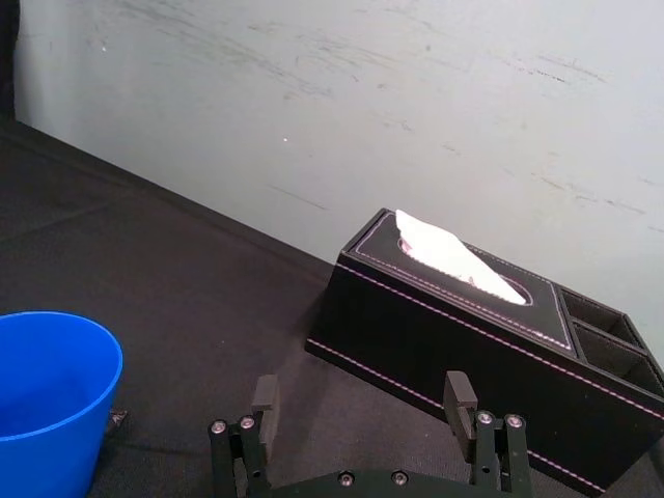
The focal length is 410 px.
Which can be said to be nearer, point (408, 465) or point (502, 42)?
point (408, 465)

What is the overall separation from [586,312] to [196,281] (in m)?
0.35

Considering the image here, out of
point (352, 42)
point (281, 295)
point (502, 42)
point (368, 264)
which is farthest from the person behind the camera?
point (352, 42)

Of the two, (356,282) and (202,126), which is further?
(202,126)

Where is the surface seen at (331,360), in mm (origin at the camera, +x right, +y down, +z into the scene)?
(-4, 84, 328)

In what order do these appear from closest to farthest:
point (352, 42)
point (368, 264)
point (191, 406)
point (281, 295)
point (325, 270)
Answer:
point (191, 406) → point (368, 264) → point (281, 295) → point (325, 270) → point (352, 42)

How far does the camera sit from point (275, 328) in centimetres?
34.5

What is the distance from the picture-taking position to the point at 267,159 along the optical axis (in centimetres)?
73.3

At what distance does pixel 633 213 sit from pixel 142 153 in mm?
862

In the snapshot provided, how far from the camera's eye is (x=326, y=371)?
1.051ft

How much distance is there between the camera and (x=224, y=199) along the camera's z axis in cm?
79.7

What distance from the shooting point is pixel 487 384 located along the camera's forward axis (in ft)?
0.94

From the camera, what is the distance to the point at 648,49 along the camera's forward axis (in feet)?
1.65

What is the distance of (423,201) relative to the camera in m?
0.67

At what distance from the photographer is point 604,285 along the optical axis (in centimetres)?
61.9

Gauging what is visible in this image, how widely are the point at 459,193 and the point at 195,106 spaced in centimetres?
49.4

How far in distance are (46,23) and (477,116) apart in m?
0.83

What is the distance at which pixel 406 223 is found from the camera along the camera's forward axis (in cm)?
33.6

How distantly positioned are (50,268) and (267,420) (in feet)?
0.87

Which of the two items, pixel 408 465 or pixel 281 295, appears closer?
pixel 408 465

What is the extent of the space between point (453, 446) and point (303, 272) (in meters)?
0.22

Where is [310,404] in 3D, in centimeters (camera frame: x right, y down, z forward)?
(-1.8, 10.5, 28.8)

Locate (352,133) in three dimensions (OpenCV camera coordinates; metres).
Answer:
(0.027, -0.199, 0.664)
